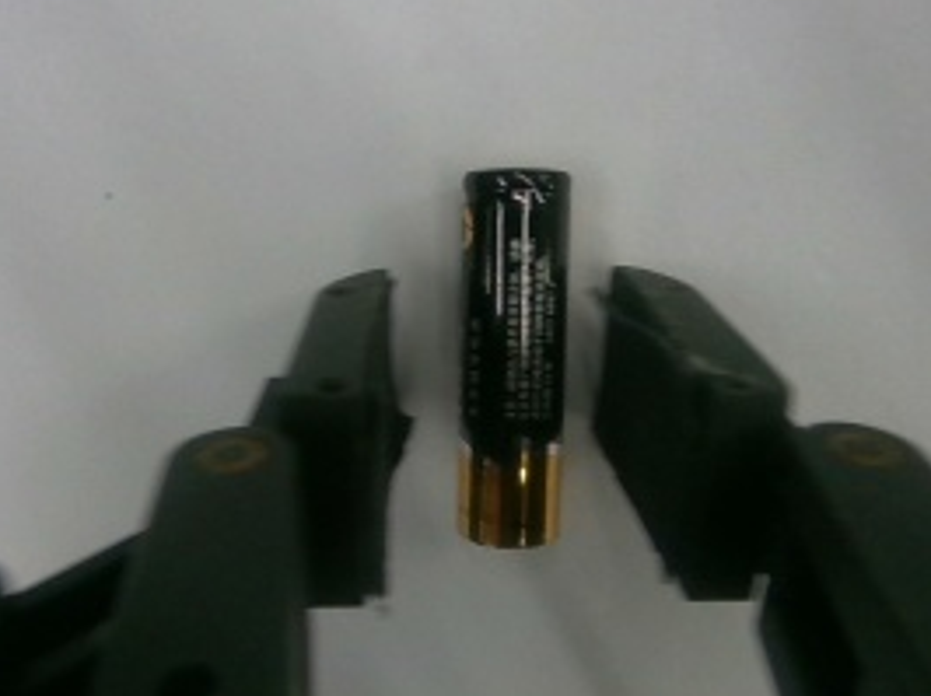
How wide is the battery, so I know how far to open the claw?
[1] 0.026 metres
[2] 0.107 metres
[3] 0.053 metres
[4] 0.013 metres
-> [4] 0.013 metres
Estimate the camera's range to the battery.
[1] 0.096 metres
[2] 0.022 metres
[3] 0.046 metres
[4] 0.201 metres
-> [1] 0.096 metres
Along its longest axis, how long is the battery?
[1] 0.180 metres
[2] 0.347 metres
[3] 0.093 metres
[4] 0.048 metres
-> [4] 0.048 metres
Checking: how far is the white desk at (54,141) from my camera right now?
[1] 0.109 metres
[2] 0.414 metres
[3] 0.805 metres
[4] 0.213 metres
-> [1] 0.109 metres
